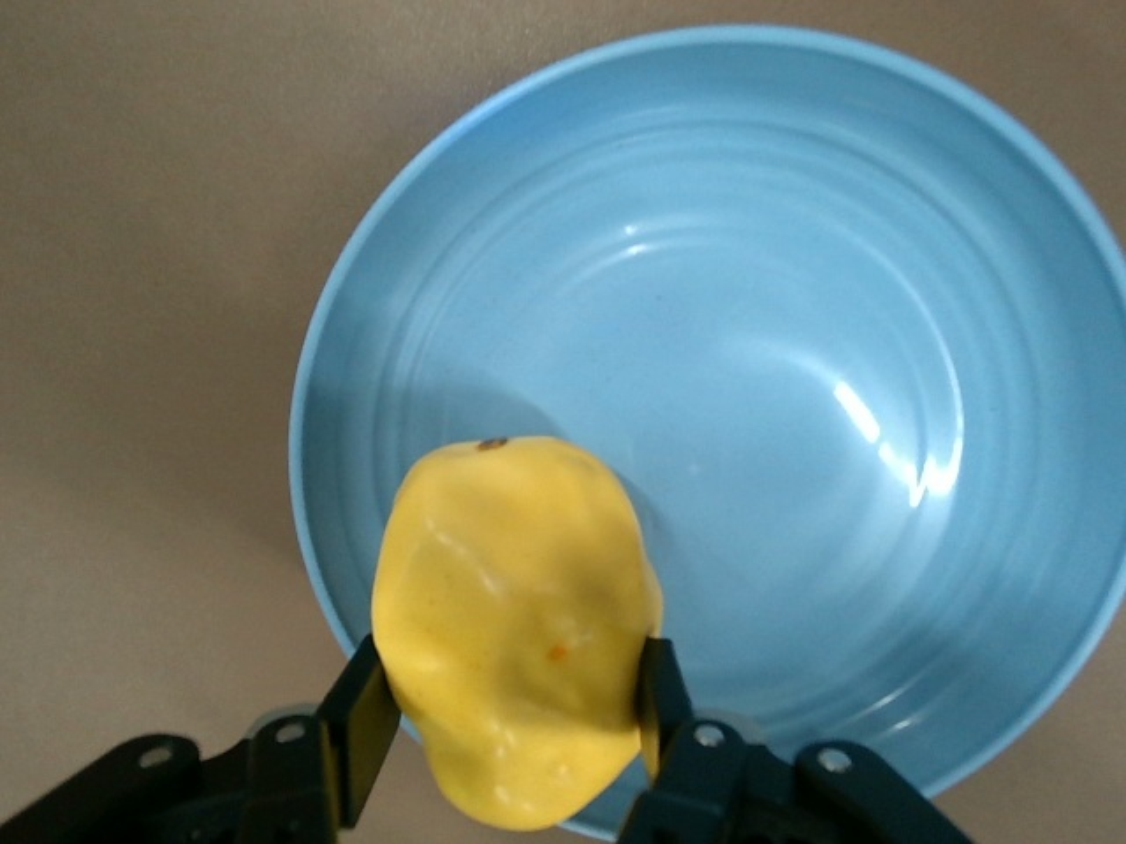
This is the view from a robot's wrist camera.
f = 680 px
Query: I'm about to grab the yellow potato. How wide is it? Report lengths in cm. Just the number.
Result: 6.1
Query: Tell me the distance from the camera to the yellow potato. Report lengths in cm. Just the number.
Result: 13.6
